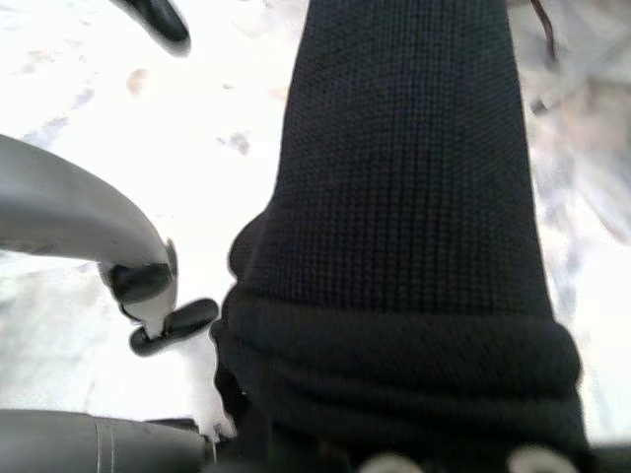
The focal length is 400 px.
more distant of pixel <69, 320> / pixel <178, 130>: Pixel <178, 130>.
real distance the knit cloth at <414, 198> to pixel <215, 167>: 95.0 cm.
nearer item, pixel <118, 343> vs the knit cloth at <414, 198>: The knit cloth at <414, 198>.
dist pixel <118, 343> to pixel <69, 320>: 12.0 cm.
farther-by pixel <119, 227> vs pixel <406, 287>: 32.9 cm.
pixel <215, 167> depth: 96.9 cm.
